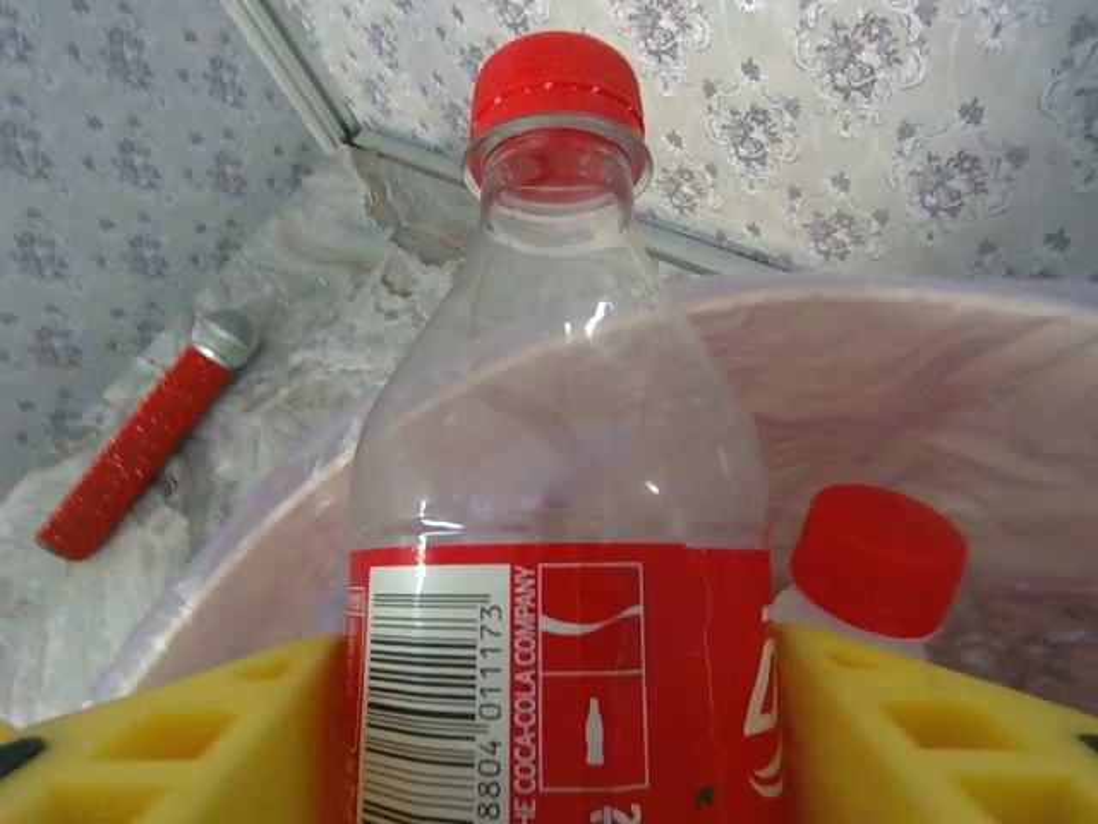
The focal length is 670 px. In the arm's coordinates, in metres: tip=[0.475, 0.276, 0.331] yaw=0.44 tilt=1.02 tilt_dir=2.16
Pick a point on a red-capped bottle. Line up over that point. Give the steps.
Red-capped bottle: at (549, 430)
Spot straight below the gripper: (558, 666)
Error right in the picture ≈ 0.007 m
Error up in the picture ≈ 0.021 m
Picture right, in the arm's axes = (cos(yaw), sin(yaw)) = (cos(0.44), sin(0.44)) = (0.905, 0.426)
Picture up, in the arm's axes = (-sin(yaw), cos(yaw)) = (-0.426, 0.905)
Move = error right × picture right + error up × picture up = 0.007 × (0.905, 0.426) + 0.021 × (-0.426, 0.905) = (-0.003, 0.022) m
Target = tip + move = (0.475, 0.276) + (-0.003, 0.022) = (0.472, 0.298) m
Length of the move = √((-0.003)² + 0.022²) = 0.022 m
Lined up to begin with (within 0.02 m)? 0.022 ≥ 0.02, so no
